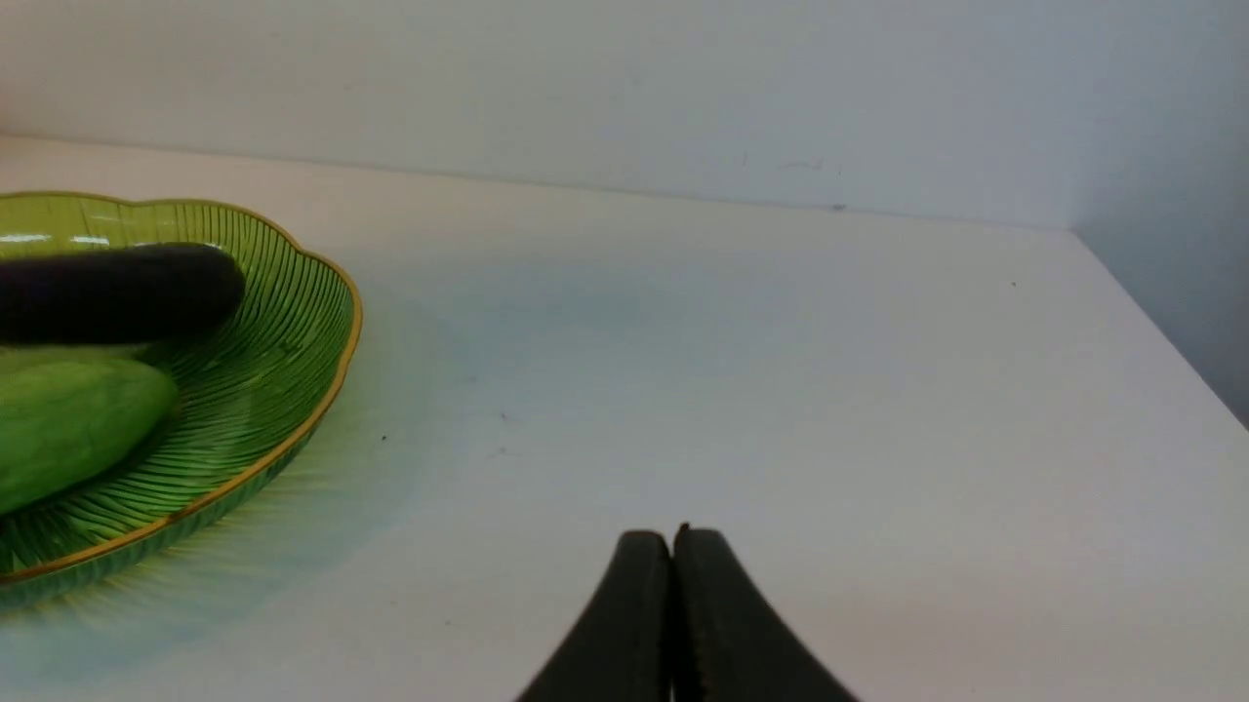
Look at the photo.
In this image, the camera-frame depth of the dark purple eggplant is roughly 14 inches.
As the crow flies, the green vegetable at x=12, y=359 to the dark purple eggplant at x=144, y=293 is 2 inches.
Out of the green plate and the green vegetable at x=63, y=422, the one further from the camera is the green plate.
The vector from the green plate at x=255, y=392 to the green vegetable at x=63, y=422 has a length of 3 inches.
